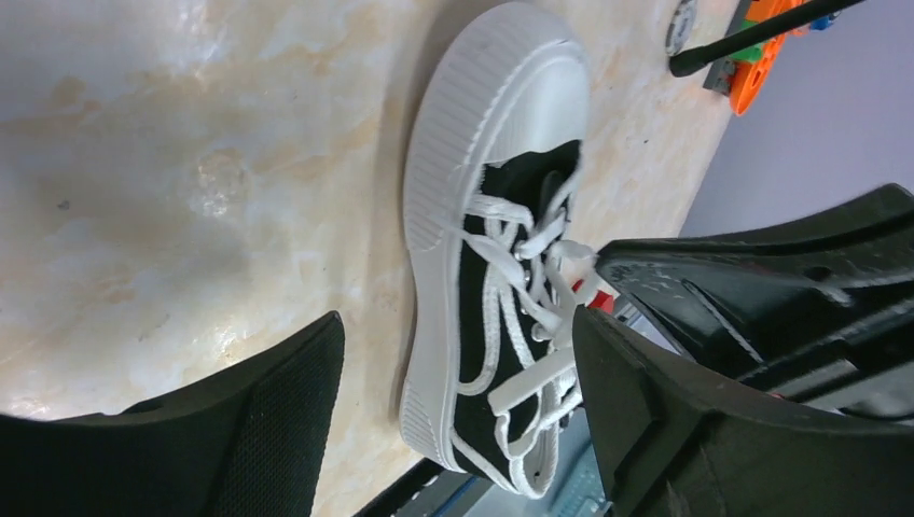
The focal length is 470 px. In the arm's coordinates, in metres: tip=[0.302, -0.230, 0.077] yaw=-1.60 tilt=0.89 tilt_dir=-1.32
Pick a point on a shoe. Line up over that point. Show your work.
Shoe: at (493, 158)
Where the gripper would land: (340, 244)
Offset right in the picture ≈ 0.043 m
Offset up in the picture ≈ 0.033 m
Picture right, in the arm's axes = (cos(yaw), sin(yaw)) = (cos(-1.60), sin(-1.60)) = (-0.029, -1.000)
Picture up, in the arm's axes = (-sin(yaw), cos(yaw)) = (1.000, -0.029)
Move = offset right × picture right + offset up × picture up = 0.043 × (-0.029, -1.000) + 0.033 × (1.000, -0.029) = (0.032, -0.044) m
Goal = tip + move = (0.302, -0.230) + (0.032, -0.044) = (0.334, -0.274) m
Distance to move = √(0.032² + (-0.044)²) = 0.054 m
Lined up already (within 0.02 m)? 0.054 ≥ 0.02, so no
